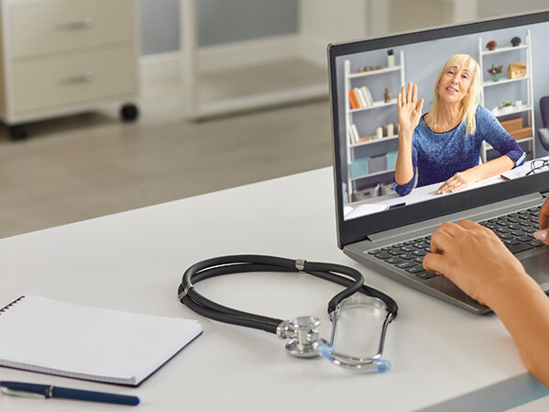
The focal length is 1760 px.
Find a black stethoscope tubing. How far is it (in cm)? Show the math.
Position in the image: (269, 265)
Endpoints: (178, 287), (387, 295)
Size in the image = √((387 − 178)² + (295 − 287)²) = 209 px
Real size ≈ 27.2 cm
Depth = focal length × real size ÷ size in the image = 1760 × 27.2 ÷ 209 = 229.1 cm
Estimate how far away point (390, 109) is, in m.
2.339
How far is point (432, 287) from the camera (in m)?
2.269
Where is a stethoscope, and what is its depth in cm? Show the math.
Position in the image: (296, 326)
Endpoints: (181, 278), (384, 328)
Size in the image = √((384 − 181)² + (328 − 278)²) = 209 px
Real size ≈ 26.1 cm
Depth = focal length × real size ÷ size in the image = 1760 × 26.1 ÷ 209 = 219.8 cm
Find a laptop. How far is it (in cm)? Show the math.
Position in the image: (487, 202)
Endpoints: (422, 30), (484, 312)
Size in the image = √((484 − 422)² + (312 − 30)²) = 289 px
Real size ≈ 39.2 cm
Depth = focal length × real size ÷ size in the image = 1760 × 39.2 ÷ 289 = 238.7 cm
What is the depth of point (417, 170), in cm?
240.5
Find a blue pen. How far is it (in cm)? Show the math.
Position in the image: (64, 394)
Endpoints: (2, 386), (137, 401)
Size in the image = √((137 − 2)² + (401 − 386)²) = 136 px
Real size ≈ 15.6 cm
Depth = focal length × real size ÷ size in the image = 1760 × 15.6 ÷ 136 = 201.9 cm
